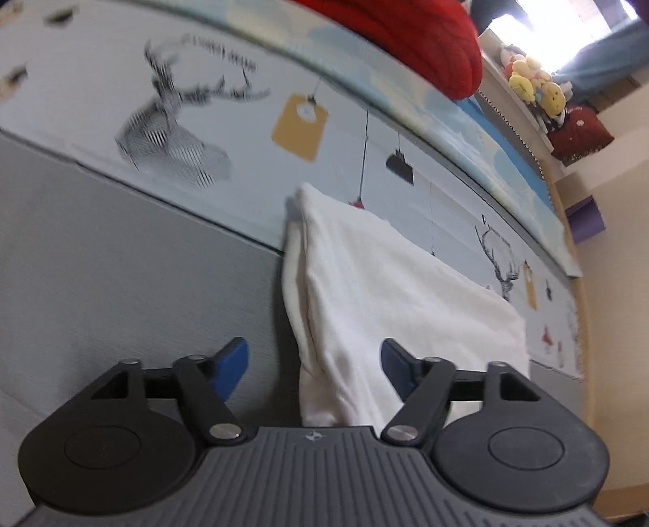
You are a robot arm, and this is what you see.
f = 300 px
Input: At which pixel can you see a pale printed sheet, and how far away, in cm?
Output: (x=243, y=122), 31 centimetres
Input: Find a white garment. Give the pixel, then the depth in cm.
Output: (x=385, y=284), 31 centimetres
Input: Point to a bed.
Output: (x=102, y=292)
